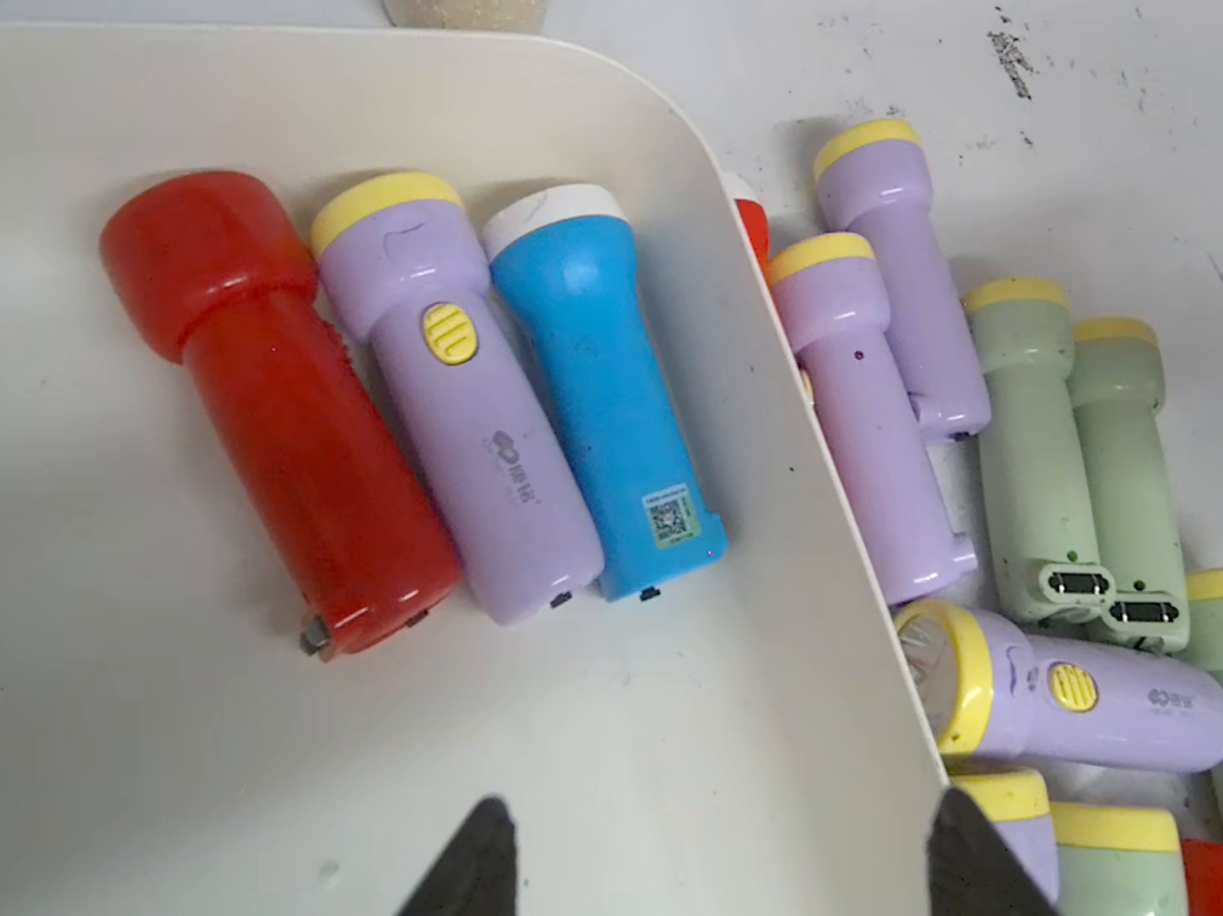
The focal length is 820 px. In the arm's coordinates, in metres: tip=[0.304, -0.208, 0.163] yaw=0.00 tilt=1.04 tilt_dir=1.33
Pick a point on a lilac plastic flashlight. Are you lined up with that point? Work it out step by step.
Lilac plastic flashlight: at (404, 269)
Going straight down, the gripper lands at: (509, 846)
Error right in the image ≈ -0.053 m
Error up in the image ≈ 0.129 m
Image right, in the arm's axes = (cos(yaw), sin(yaw)) = (cos(0.00), sin(0.00)) = (1.000, 0.000)
Image up, in the arm's axes = (-sin(yaw), cos(yaw)) = (0.000, 1.000)
Move = error right × image right + error up × image up = -0.053 × (1.000, 0.000) + 0.129 × (0.000, 1.000) = (-0.053, 0.129) m
New position = tip + move = (0.304, -0.208) + (-0.053, 0.129) = (0.251, -0.079) m
Distance to move = √((-0.053)² + 0.129²) = 0.139 m
Lined up (within 0.02 m)? 0.139 ≥ 0.02, so no
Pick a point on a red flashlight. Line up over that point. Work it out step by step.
Red flashlight: at (203, 248)
Going straight down, the gripper lands at: (509, 846)
Error right in the image ≈ -0.100 m
Error up in the image ≈ 0.123 m
Image right, in the arm's axes = (cos(yaw), sin(yaw)) = (cos(0.00), sin(0.00)) = (1.000, 0.000)
Image up, in the arm's axes = (-sin(yaw), cos(yaw)) = (0.000, 1.000)
Move = error right × image right + error up × image up = -0.100 × (1.000, 0.000) + 0.123 × (0.000, 1.000) = (-0.100, 0.123) m
New position = tip + move = (0.304, -0.208) + (-0.100, 0.123) = (0.204, -0.085) m
Distance to move = √((-0.100)² + 0.123²) = 0.159 m
Lined up before the move (within 0.02 m)? 0.159 ≥ 0.02, so no
